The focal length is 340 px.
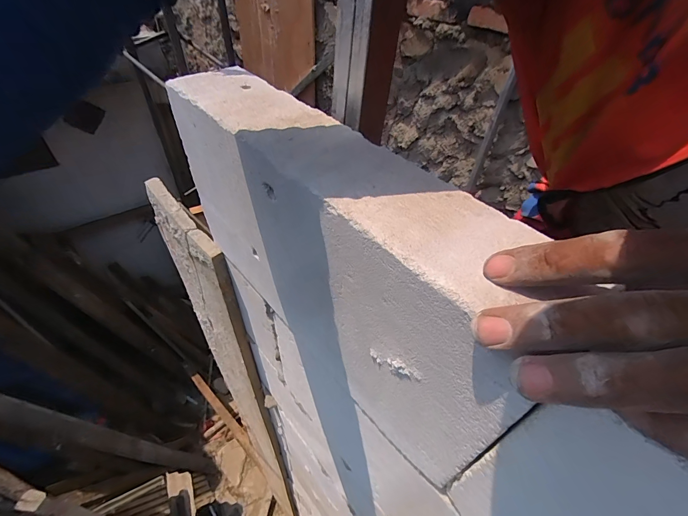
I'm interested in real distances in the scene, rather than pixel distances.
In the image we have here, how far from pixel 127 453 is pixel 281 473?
5.329 feet

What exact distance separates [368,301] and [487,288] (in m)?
0.07

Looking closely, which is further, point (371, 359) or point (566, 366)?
point (371, 359)

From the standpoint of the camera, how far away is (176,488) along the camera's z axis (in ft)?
6.69

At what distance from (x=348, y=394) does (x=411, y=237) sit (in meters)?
0.20

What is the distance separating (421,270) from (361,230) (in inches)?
1.55

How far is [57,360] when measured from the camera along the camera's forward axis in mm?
1992

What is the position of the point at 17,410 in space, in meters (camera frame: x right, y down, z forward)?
(-1.679, 0.785, 1.759)

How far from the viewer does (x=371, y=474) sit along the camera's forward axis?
38.7 cm

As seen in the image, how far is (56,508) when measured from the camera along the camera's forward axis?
50.82 inches

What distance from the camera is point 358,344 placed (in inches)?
9.84

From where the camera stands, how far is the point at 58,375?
1.99m

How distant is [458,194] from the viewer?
0.21 metres

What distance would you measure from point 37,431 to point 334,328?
7.821 ft

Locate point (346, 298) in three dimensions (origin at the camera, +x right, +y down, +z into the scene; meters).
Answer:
(0.002, 0.028, 0.232)

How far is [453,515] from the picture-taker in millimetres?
265

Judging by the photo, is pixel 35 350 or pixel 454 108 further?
pixel 35 350

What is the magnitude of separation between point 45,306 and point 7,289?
0.692 feet

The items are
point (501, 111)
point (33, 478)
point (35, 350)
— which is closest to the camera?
point (501, 111)

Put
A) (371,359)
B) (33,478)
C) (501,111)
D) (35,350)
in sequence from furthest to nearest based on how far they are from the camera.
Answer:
(35,350)
(33,478)
(501,111)
(371,359)

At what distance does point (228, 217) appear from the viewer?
34.5cm

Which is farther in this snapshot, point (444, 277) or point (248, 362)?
point (248, 362)

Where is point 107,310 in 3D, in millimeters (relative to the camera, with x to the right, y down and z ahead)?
(-1605, 354, 2323)
